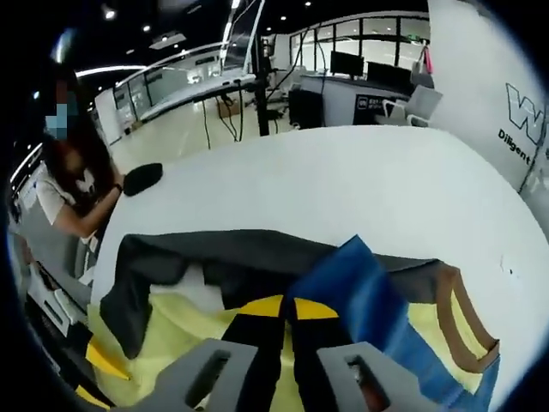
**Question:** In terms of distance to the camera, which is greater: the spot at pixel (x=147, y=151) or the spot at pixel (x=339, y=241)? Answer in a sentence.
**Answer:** Of the pair the spot at pixel (x=147, y=151) and the spot at pixel (x=339, y=241), the one farther out is the spot at pixel (x=147, y=151).

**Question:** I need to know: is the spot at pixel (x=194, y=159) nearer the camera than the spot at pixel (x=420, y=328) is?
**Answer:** No.

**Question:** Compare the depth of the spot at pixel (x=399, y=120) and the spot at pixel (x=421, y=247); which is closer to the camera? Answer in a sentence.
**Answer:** Of the spot at pixel (x=399, y=120) and the spot at pixel (x=421, y=247), the shallower in depth is the spot at pixel (x=421, y=247).

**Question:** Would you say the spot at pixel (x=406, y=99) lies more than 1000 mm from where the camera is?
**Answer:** Yes.

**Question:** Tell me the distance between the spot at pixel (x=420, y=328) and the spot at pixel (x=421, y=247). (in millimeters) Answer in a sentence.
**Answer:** The estimated distance from the spot at pixel (x=421, y=247) to the spot at pixel (x=420, y=328) is 92 mm.

